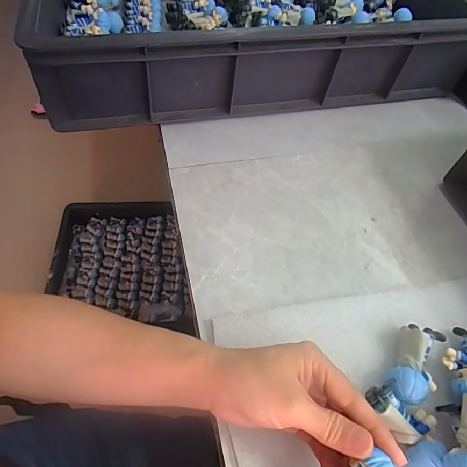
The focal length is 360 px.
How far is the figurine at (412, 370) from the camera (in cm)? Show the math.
Opposite edges: (427, 328), (406, 405)
Physical size ~ 6.5 cm
Size in pixels = sqrt((427 - 406)**2 + (405 - 328)**2) = 80 px
Distance from the camera = focal length * physical size / size in pixels = 360 * 6.5 / 80 = 29.2 cm
